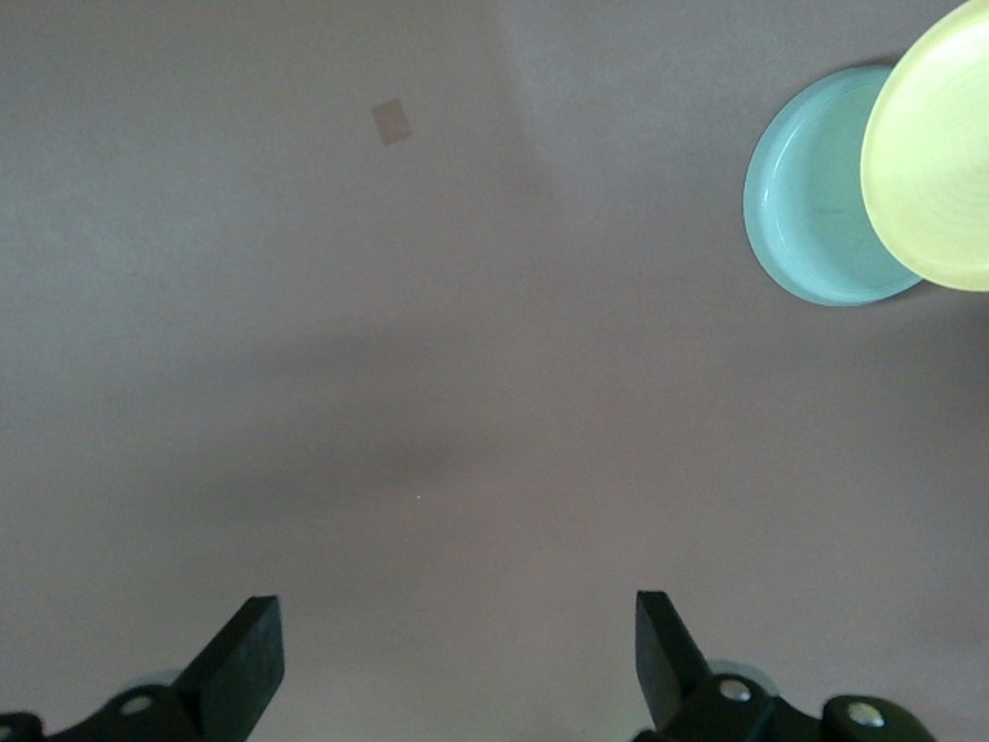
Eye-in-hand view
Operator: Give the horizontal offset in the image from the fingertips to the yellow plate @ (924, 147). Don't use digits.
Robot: right eleven inches
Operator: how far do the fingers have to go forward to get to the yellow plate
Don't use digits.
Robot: nine inches
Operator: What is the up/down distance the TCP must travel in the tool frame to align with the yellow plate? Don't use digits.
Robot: up seven inches
